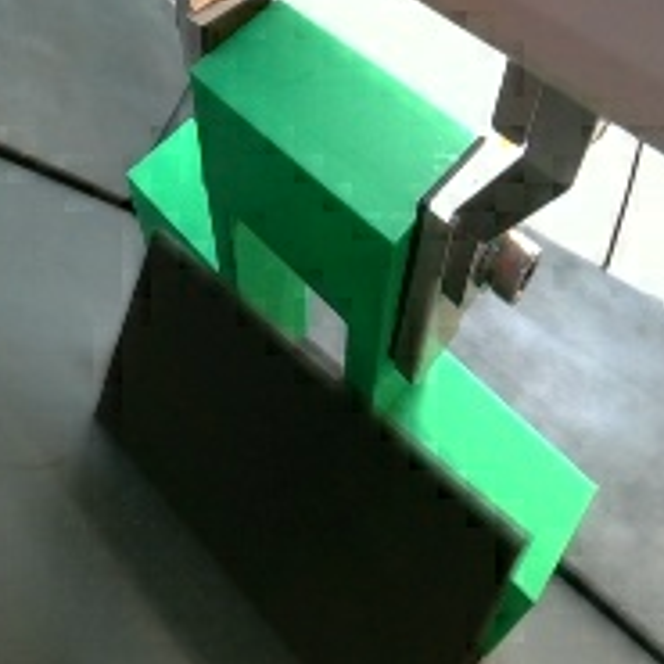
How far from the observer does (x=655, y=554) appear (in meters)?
0.33

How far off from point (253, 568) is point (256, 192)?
88 millimetres

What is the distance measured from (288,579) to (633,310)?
37.3cm

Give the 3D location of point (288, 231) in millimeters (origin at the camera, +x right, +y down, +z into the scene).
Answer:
(-14, -24, 177)

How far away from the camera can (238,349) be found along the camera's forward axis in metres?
0.15

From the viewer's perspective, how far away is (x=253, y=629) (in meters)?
0.13

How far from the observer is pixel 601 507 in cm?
34.0

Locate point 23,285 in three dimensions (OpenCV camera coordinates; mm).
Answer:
(-128, -15, 222)

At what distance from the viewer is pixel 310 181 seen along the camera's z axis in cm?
15.8

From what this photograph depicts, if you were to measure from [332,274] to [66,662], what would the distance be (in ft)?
0.35

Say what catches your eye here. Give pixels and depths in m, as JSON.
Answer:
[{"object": "fixture", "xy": [285, 536], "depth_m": 0.138}]

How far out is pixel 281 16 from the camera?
0.19 metres

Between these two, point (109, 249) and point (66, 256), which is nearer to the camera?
point (66, 256)

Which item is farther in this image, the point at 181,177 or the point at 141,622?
the point at 181,177

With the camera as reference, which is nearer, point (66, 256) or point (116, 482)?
point (116, 482)

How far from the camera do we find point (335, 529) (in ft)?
0.43

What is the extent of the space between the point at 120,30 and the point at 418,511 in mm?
509

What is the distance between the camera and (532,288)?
437mm
